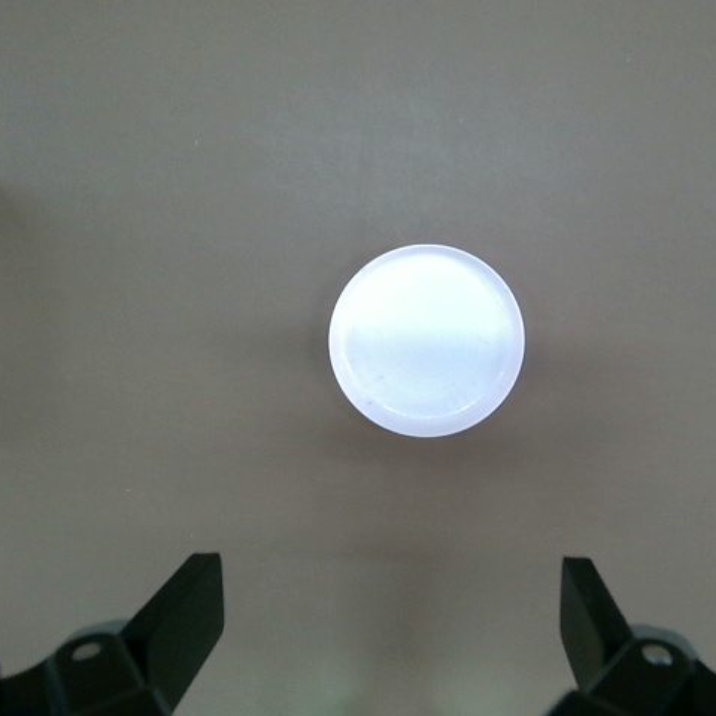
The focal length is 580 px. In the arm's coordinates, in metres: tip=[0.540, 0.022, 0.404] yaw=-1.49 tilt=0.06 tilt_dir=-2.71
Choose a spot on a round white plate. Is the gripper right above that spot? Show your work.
Round white plate: pixel (425, 331)
Where the gripper would land: (410, 349)
Offset right in the picture ≈ 0.014 m
Offset up in the picture ≈ 0.017 m
Picture right, in the arm's axes = (cos(yaw), sin(yaw)) = (cos(-1.49), sin(-1.49)) = (0.081, -0.997)
Picture up, in the arm's axes = (-sin(yaw), cos(yaw)) = (0.997, 0.081)
Move = offset right · picture right + offset up · picture up = 0.014 · (0.081, -0.997) + 0.017 · (0.997, 0.081) = (0.018, -0.013) m
Target = tip + move = (0.540, 0.022) + (0.018, -0.013) = (0.558, 0.009) m
Length of the move = √(0.018² + (-0.013)²) = 0.022 m
Lined up (within 0.02 m)? 0.022 ≥ 0.02, so no
